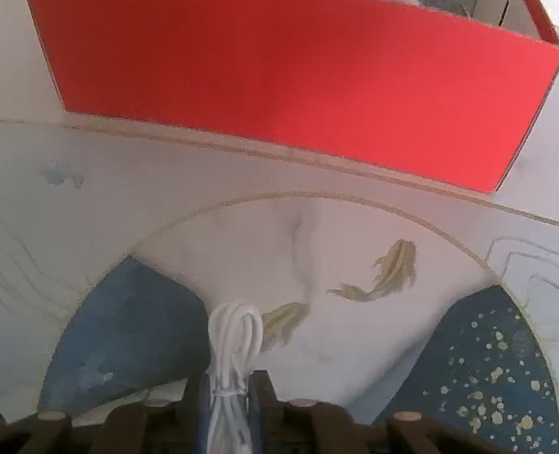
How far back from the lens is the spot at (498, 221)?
10.3 in
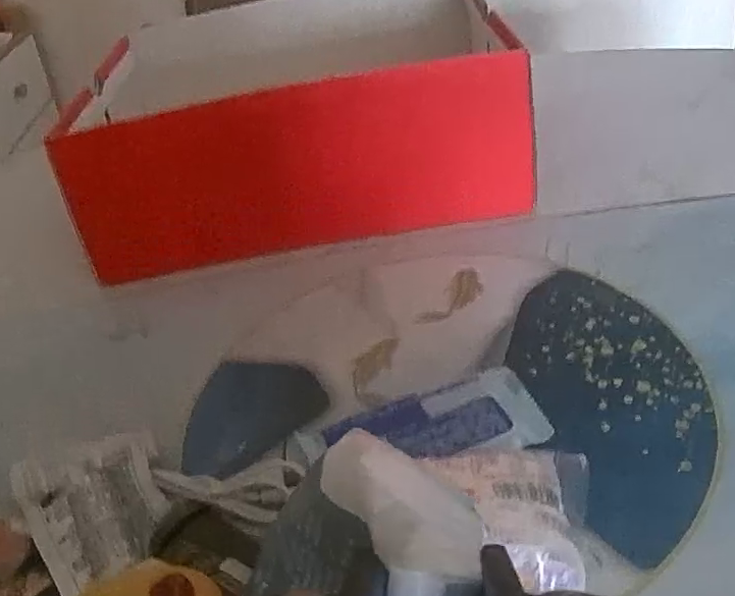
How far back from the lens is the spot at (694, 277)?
15.4 in
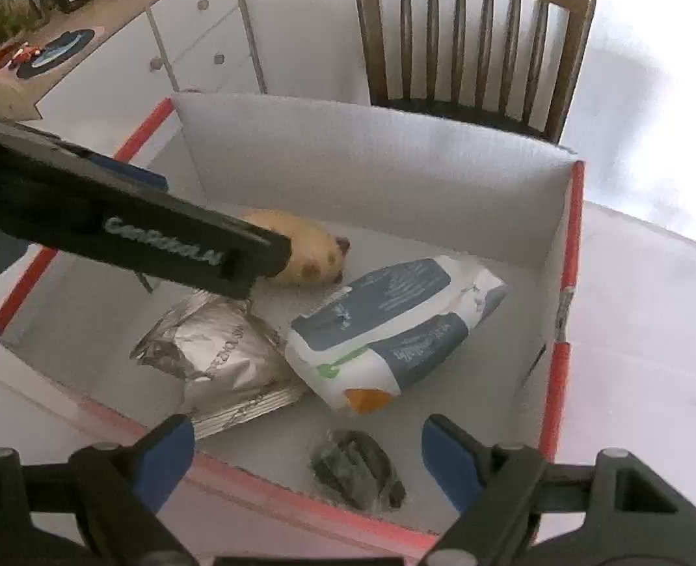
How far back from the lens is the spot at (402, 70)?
38.3 in
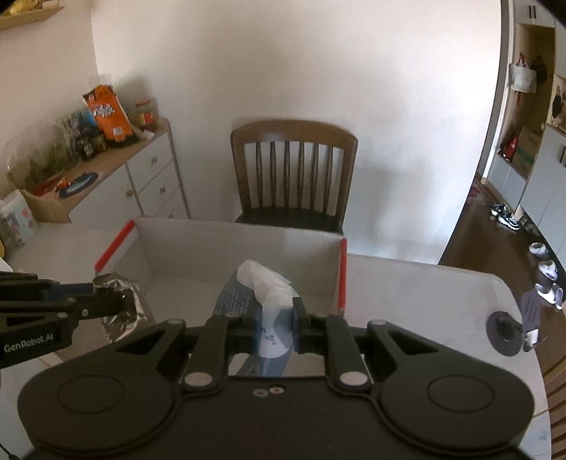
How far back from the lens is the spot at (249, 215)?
41.9 in
